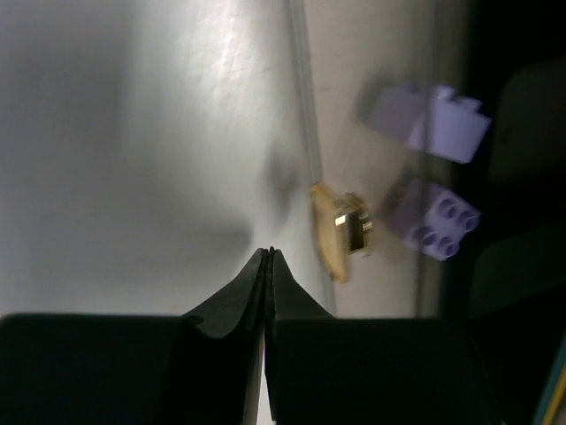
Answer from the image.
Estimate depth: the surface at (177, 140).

About 5.5 in.

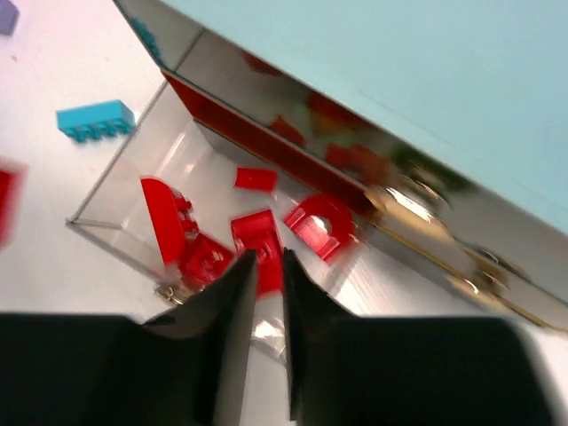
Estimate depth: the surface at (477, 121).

About 5.0 in.

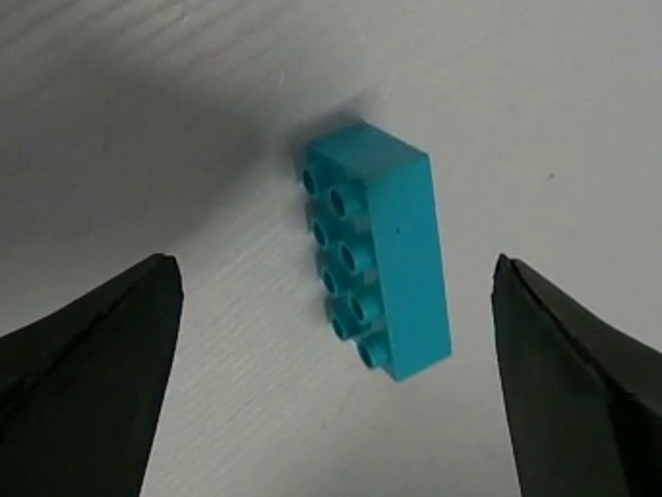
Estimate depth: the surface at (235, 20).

About 7.1 in.

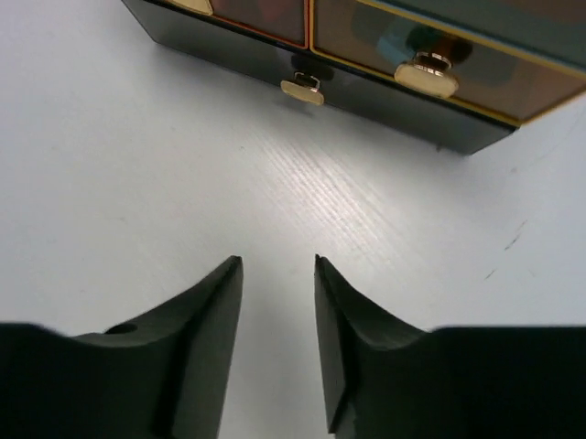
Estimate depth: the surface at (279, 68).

About 11.8 in.

